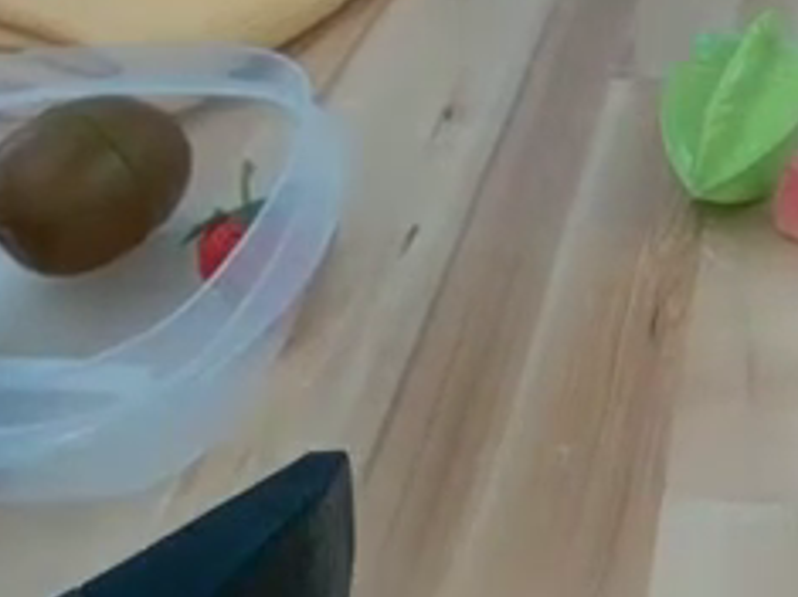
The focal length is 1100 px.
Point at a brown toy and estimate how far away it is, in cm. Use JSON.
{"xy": [79, 181], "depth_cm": 32.1}
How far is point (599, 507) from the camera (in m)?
0.268
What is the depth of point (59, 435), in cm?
25.0
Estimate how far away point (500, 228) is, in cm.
35.9
